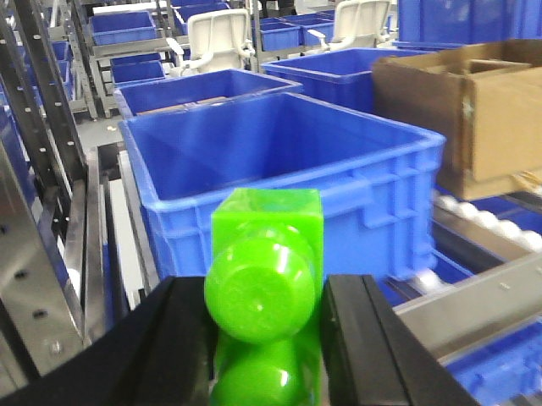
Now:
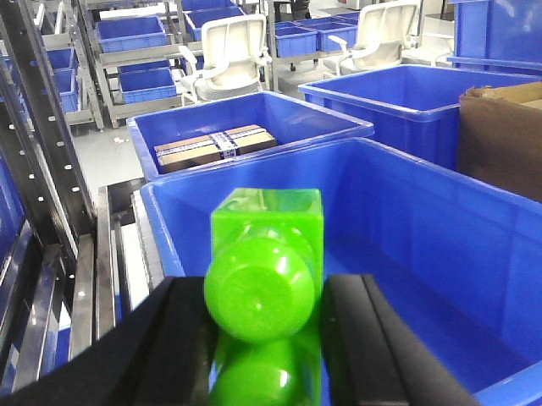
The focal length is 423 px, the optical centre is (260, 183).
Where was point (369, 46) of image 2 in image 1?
[345, 40]
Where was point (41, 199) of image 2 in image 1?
[43, 150]
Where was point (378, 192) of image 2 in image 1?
[300, 131]
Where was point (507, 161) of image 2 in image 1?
[401, 109]
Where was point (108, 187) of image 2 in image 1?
[98, 147]
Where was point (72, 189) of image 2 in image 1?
[68, 144]
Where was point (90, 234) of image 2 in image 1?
[82, 180]
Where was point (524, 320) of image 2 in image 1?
hidden
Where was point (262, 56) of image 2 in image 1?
[245, 48]
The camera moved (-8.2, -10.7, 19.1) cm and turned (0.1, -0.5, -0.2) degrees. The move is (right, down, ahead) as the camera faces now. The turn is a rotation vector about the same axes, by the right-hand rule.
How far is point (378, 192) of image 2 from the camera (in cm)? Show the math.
Same point in image 1: (300, 131)
Lens distortion: small
Without the rotation = (300, 131) rotated by (-0.1, 0.5, 0.2) degrees = (304, 132)
Shift in x = 304 - 378 = -74 px
Pixels from centre = 304 - 260 = 44 px
Depth = (focal length · move right - pixels from centre · move ahead) / shift = (423 · (-8.2) - 44 · 19.1) / (-74) = (-3468.6 - 840.4) / (-74) = -4309 / (-74) = 58.2 cm
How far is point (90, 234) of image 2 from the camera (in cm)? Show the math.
Same point in image 1: (82, 180)
Lens distortion: small
Without the rotation = (82, 180) rotated by (-0.1, 0.5, 0.2) degrees = (86, 180)
Shift in y = 180 - 234 = -54 px
Pixels from centre = 180 - 183 = -3 px
Depth = (focal length · move down - pixels from centre · move ahead) / shift = (423 · (-10.7) - (-3) · 19.1) / (-54) = (-4526.1 - (-57.3)) / (-54) = -4468.8 / (-54) = 82.8 cm
